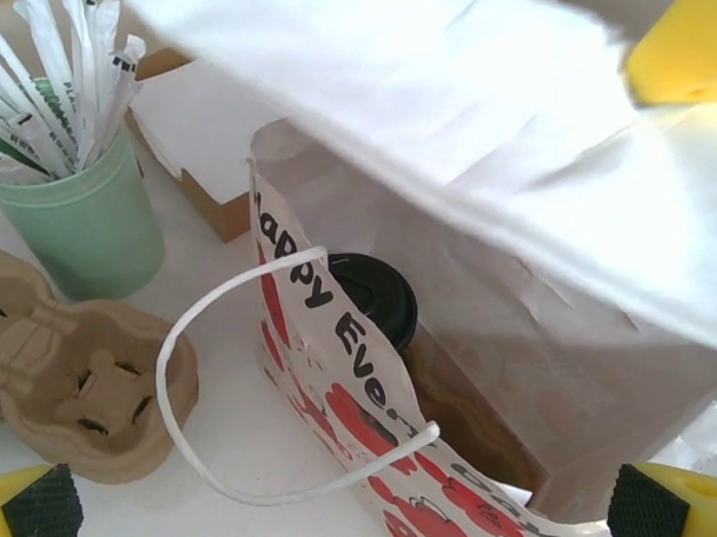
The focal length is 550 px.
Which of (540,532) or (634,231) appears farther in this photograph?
(540,532)

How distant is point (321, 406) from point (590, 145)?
0.711ft

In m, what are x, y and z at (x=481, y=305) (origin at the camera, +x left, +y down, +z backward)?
(-0.080, 0.025, -0.360)

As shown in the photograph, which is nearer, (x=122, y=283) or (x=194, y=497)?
(x=194, y=497)

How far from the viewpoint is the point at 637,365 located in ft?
0.91

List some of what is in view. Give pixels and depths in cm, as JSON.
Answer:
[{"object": "brown pulp cup carrier", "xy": [28, 366], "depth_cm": 33.1}, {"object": "pale green cup", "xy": [76, 221], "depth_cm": 37.5}]

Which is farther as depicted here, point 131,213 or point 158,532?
point 131,213

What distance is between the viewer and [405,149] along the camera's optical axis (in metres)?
0.11

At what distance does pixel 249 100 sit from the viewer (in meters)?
0.56

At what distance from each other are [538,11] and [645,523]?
0.448 ft

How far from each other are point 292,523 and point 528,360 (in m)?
0.21

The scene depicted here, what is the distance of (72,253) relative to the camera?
40.2cm

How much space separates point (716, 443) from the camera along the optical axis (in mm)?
199

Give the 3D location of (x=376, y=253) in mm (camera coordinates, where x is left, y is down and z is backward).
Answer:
(-13, -11, -423)

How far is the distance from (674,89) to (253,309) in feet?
1.26

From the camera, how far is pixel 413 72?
134 millimetres

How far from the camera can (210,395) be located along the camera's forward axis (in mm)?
435

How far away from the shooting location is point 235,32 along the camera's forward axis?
12.5 centimetres
